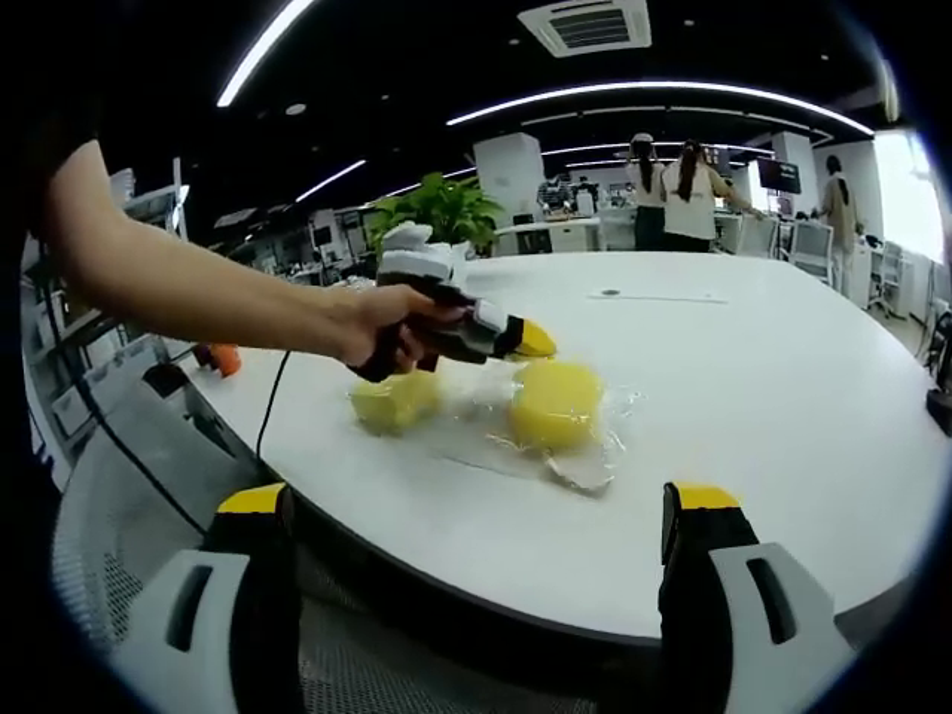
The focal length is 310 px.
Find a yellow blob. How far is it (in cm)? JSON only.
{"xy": [557, 400], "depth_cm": 24.6}
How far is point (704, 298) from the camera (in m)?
0.493
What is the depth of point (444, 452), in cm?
27.3
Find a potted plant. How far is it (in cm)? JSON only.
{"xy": [457, 208], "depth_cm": 74.1}
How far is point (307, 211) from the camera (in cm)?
532.6
